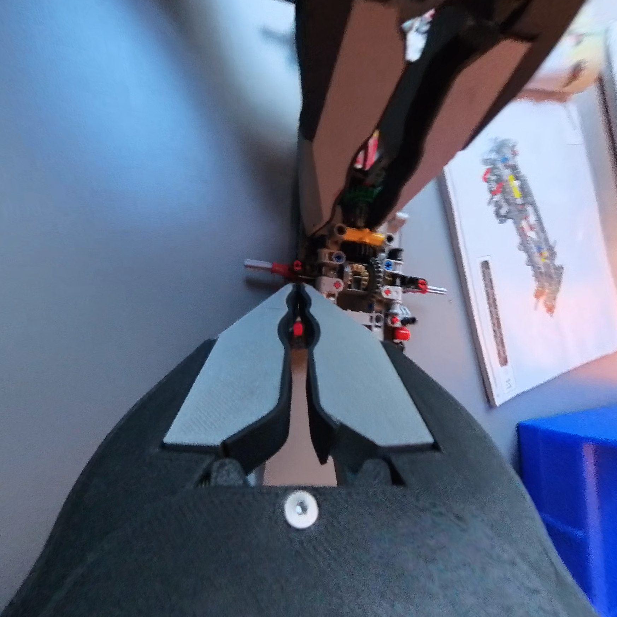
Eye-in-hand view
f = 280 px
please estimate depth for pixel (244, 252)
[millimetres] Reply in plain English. The camera sees pixel (244, 252) at a depth of 169 mm.
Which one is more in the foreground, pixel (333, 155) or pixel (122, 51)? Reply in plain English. Comparing how far pixel (333, 155) and pixel (122, 51) are from the camera, the nearer is pixel (333, 155).
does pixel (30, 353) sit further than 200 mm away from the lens No
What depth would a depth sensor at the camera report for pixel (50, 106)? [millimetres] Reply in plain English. The range from the camera to pixel (50, 106) is 138 mm.
